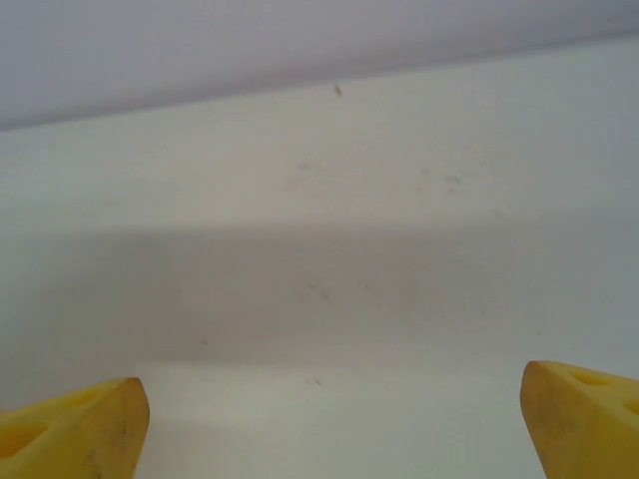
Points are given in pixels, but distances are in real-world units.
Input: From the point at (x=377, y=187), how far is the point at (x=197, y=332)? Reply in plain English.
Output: A straight line from the point at (x=377, y=187) to the point at (x=197, y=332) would be 20.5 cm long.
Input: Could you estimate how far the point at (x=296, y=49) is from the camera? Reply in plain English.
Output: From the lens, the point at (x=296, y=49) is about 42.2 cm away.
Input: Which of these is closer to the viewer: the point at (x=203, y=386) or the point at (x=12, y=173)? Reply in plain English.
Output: Looking at the point at (x=203, y=386) and the point at (x=12, y=173), what sits nearer the lens is the point at (x=203, y=386).
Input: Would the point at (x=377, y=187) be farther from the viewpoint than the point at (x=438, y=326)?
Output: yes
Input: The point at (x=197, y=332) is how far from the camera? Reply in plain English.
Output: The depth of the point at (x=197, y=332) is 32.2 cm.
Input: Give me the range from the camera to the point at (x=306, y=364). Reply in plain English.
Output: The camera is separated from the point at (x=306, y=364) by 28.7 cm.
